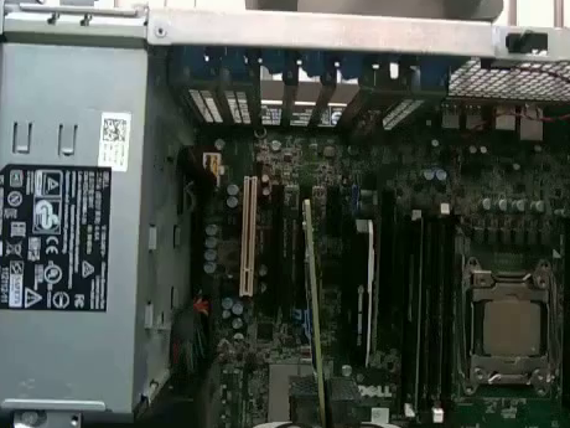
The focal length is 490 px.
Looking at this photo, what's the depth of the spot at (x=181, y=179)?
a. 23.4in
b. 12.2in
b

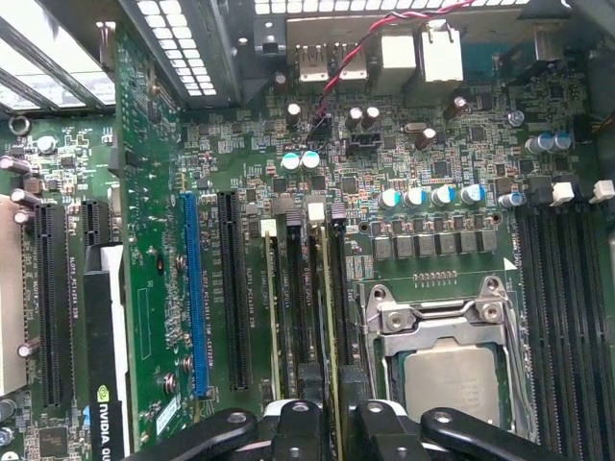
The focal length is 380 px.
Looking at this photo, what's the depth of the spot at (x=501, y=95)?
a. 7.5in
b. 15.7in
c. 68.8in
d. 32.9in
a

